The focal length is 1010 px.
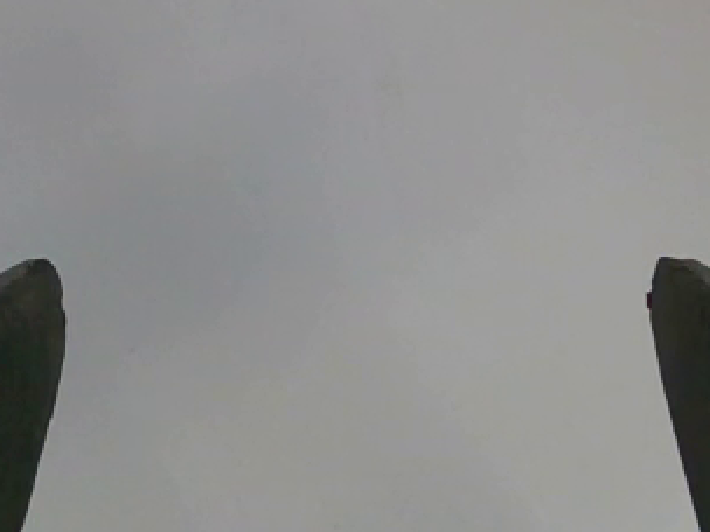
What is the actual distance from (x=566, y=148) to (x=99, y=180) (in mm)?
145

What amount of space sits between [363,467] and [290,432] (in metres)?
0.02

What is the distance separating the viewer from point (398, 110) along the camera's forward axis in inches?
11.94

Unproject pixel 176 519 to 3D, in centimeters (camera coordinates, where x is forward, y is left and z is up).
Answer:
(31.0, 5.3, -7.5)

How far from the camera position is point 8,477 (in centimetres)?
12.9

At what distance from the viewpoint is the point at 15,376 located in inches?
5.14

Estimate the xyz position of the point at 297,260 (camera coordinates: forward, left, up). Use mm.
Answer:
(307, 17, 2)

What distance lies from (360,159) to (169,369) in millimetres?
86

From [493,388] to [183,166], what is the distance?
116 mm

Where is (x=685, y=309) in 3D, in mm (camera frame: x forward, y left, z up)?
(136, -45, -6)

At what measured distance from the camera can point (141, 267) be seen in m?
0.31

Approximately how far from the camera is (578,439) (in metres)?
0.29

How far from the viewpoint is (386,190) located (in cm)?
30.3

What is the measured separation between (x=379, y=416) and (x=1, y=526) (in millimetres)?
181

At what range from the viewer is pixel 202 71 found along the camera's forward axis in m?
0.31

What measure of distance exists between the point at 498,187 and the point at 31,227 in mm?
147

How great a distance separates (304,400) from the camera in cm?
30.5

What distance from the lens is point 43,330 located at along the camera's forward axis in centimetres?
14.2
